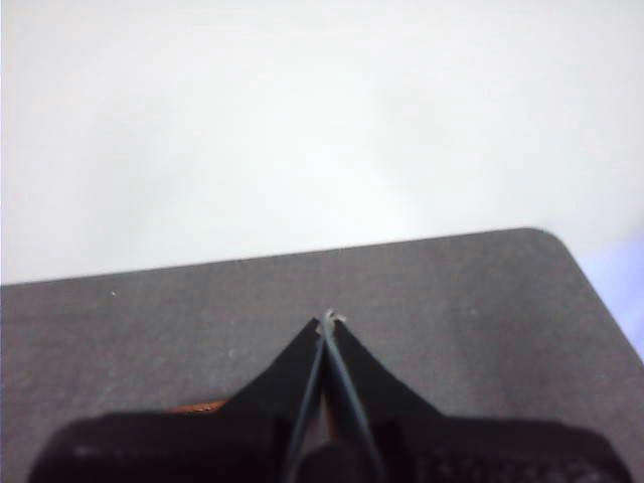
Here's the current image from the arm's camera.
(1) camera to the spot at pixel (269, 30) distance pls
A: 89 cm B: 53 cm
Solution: B
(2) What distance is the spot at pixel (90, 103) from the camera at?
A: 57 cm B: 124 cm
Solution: A
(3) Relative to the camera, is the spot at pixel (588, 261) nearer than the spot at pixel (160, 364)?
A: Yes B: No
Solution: B
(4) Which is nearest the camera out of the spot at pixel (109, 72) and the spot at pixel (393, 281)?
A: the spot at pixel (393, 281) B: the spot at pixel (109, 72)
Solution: B
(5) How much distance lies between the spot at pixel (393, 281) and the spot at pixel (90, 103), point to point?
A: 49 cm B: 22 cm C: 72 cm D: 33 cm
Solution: A
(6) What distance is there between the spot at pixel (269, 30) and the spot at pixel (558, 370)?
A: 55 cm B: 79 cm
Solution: A
